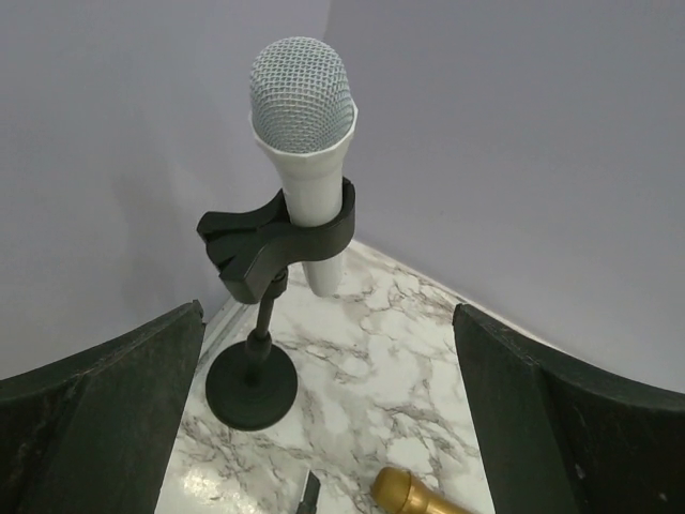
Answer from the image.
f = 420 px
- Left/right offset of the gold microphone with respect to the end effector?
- It comes to 63 mm right.
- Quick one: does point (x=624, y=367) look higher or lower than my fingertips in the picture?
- In the picture, point (x=624, y=367) appears lower than the fingertips.
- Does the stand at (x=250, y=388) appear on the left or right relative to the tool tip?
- The stand at (x=250, y=388)? left.
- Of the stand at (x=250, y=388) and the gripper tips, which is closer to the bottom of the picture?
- The stand at (x=250, y=388) is closer to the bottom edge than the gripper tips.
